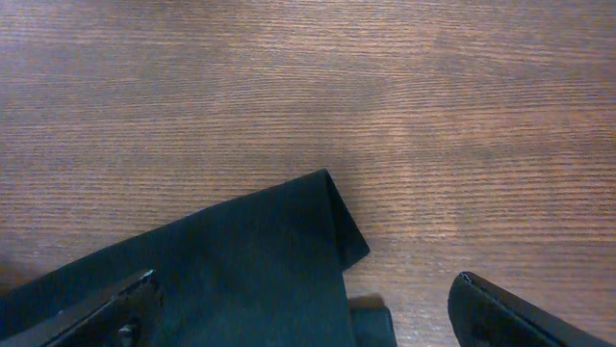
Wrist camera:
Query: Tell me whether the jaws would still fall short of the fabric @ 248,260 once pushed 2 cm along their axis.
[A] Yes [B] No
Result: A
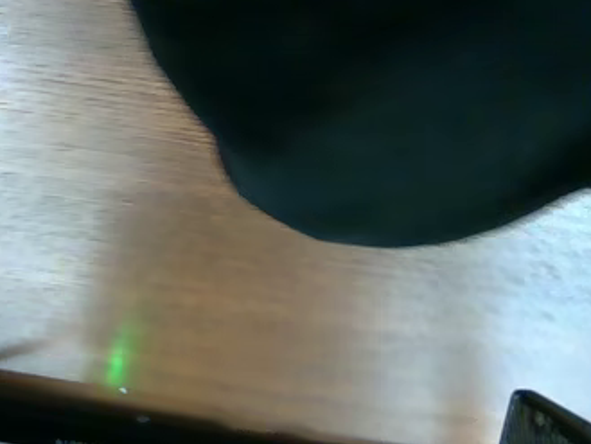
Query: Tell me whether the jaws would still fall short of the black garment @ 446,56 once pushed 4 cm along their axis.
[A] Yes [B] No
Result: A
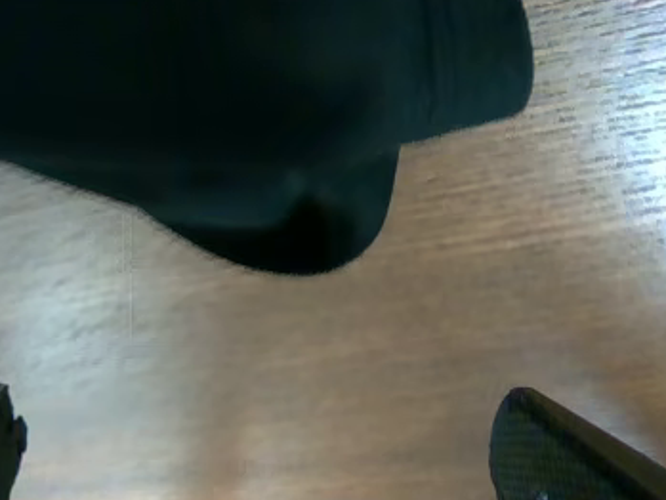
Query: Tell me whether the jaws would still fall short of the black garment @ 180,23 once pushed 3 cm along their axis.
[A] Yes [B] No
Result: A
